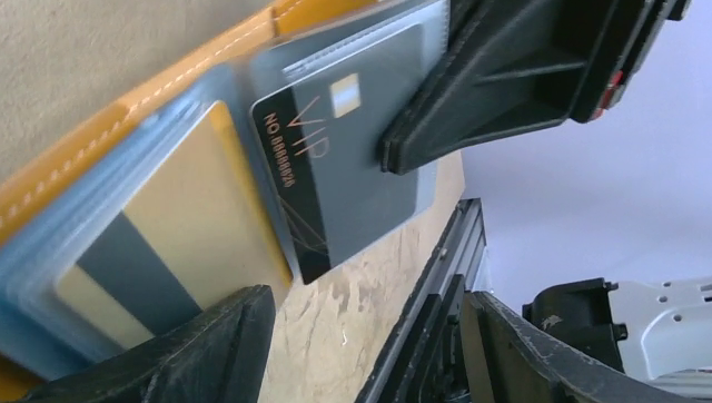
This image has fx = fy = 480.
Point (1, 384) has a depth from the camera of 3.9 inches.
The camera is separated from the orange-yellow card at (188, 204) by 4.5 inches.
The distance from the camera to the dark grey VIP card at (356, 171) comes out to 5.9 inches.
